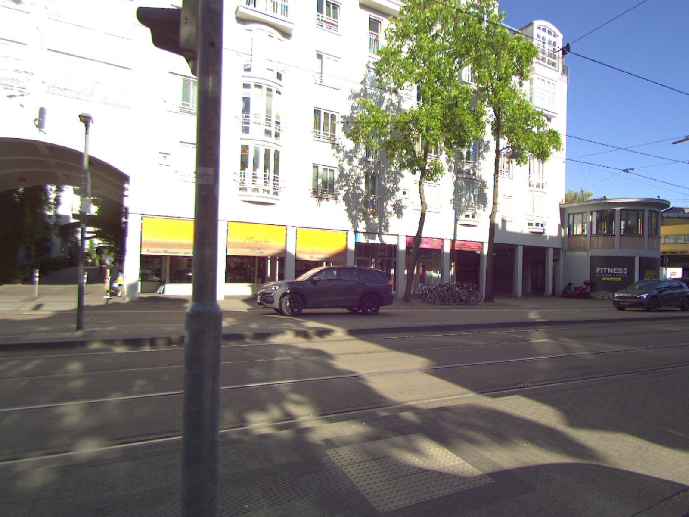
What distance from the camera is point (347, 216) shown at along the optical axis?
22.4 metres

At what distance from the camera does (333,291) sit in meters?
14.4

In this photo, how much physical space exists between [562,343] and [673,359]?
6.58 ft

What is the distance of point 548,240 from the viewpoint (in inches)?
1180

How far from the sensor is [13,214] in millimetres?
25810

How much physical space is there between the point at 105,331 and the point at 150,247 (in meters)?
10.2

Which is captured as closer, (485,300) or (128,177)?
(128,177)

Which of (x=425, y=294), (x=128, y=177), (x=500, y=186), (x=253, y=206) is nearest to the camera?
(x=128, y=177)

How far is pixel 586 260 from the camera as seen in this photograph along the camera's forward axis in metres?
28.8

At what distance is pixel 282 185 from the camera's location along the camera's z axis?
20.7 meters

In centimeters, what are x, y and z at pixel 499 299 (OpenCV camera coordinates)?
(898, 226, 2390)

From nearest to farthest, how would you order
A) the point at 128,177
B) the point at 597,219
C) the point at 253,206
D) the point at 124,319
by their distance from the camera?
the point at 124,319 < the point at 128,177 < the point at 253,206 < the point at 597,219

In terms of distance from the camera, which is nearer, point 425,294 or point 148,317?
point 148,317

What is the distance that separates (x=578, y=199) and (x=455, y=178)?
15459mm

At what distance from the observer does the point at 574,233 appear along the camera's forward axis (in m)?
29.7

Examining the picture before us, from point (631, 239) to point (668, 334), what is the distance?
19942 millimetres

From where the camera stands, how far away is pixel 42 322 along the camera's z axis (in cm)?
1048

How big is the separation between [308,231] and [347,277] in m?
6.96

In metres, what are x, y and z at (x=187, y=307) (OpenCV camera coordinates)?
(-5.50, 1.67, 15.29)

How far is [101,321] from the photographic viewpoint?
10844 millimetres

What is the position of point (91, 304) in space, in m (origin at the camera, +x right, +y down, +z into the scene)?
(-9.17, 1.61, 16.11)

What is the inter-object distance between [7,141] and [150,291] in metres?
8.31

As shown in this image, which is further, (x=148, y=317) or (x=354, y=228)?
(x=354, y=228)
